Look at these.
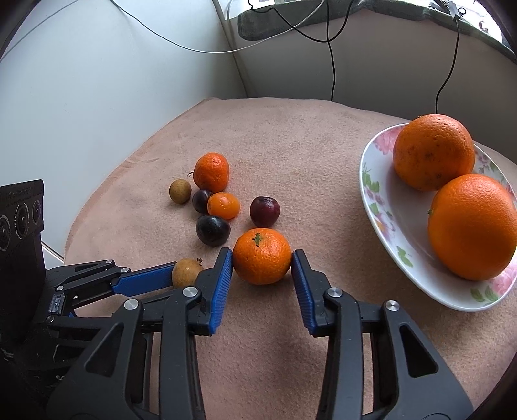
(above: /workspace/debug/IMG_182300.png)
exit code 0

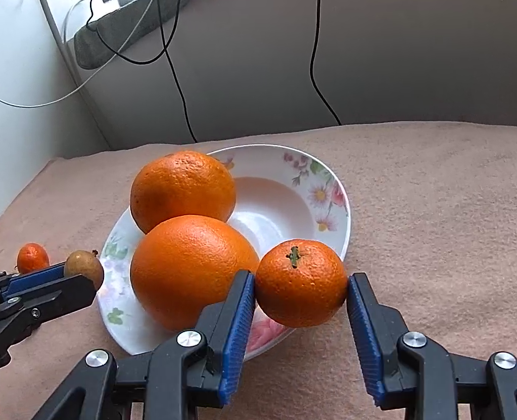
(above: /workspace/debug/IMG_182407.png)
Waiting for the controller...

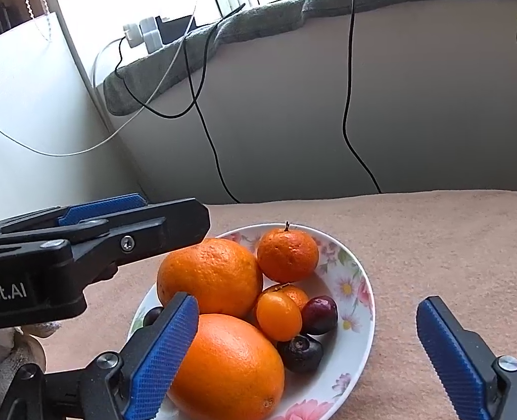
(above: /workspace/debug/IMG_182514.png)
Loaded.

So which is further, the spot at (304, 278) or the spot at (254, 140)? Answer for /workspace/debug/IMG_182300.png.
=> The spot at (254, 140)
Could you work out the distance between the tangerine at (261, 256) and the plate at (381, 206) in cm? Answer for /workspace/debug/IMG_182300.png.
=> 8 centimeters
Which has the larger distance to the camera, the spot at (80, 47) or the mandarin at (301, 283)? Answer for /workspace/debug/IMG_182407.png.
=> The spot at (80, 47)
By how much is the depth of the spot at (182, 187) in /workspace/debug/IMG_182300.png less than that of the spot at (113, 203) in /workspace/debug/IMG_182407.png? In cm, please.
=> 12 centimeters
